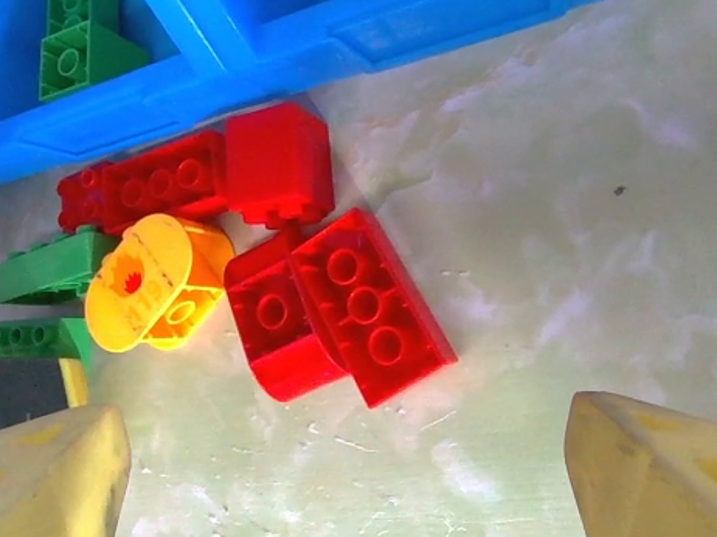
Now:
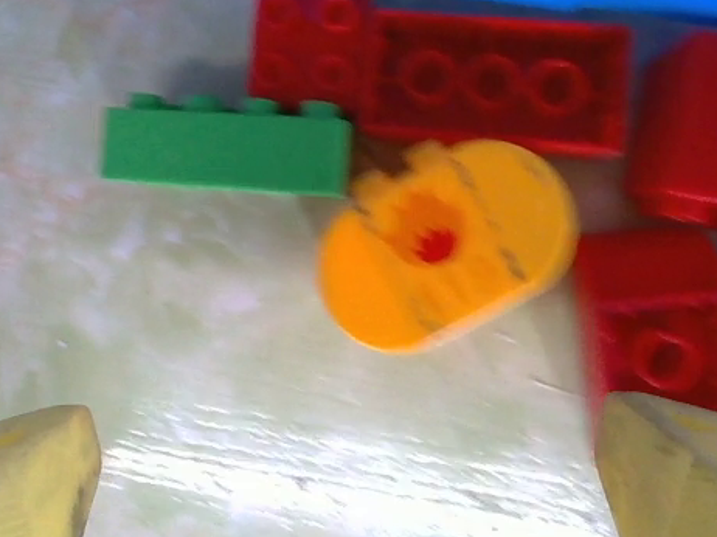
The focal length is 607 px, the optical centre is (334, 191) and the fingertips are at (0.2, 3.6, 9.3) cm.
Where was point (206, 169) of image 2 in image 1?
[38, 280]
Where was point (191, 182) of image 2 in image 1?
[33, 290]
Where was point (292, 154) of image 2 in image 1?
[68, 257]
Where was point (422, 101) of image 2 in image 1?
[132, 207]
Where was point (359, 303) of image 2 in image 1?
[105, 328]
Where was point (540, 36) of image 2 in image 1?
[176, 150]
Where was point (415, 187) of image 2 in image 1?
[118, 253]
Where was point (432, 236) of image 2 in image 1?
[130, 278]
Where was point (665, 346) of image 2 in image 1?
[272, 302]
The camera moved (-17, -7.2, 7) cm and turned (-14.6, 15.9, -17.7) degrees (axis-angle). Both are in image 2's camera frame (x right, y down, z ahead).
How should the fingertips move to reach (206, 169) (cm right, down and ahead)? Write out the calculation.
In image 1: (38, 280)
Lens distortion: small
Without the rotation = (38, 280) rotated by (14.6, -15.9, 17.7) degrees = (-207, -18)
Shift in x = -207 - 206 = -413 px
Pixels from centre = -207 - 334 = -541 px
Depth = (focal length * move right - pixels from centre * move ahead) / shift = (607 * (-17) - (-541) * 7) / (-413) = (-10319 - (-3787)) / (-413) = -6532 / (-413) = 15.8 cm
Right of the camera = (x - centre x) * depth / focal length = (206 - 334) * 15.8 / 607 = -3.3 cm
Down from the camera = (y - centre y) * depth / focal length = (169 - 191) * 15.8 / 607 = -0.6 cm
Offset = (right, down, depth) - fingertips = (-3.3, -0.6, 15.8) - (0.2, 3.6, 9.3) = (-3.5, -4.2, 6.5) cm
Between the fingers? no
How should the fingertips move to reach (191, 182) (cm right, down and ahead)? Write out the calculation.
In image 1: (33, 290)
Lens distortion: small
Without the rotation = (33, 290) rotated by (14.6, -15.9, 17.7) degrees = (-216, -8)
Shift in x = -216 - 191 = -407 px
Pixels from centre = -216 - 334 = -550 px
Depth = (focal length * move right - pixels from centre * move ahead) / shift = (607 * (-17) - (-550) * 7) / (-407) = (-10319 - (-3850)) / (-407) = -6469 / (-407) = 15.9 cm
Right of the camera = (x - centre x) * depth / focal length = (191 - 334) * 15.9 / 607 = -3.7 cm
Down from the camera = (y - centre y) * depth / focal length = (182 - 191) * 15.9 / 607 = -0.2 cm
Offset = (right, down, depth) - fingertips = (-3.7, -0.2, 15.9) - (0.2, 3.6, 9.3) = (-3.9, -3.8, 6.6) cm
Between the fingers? no
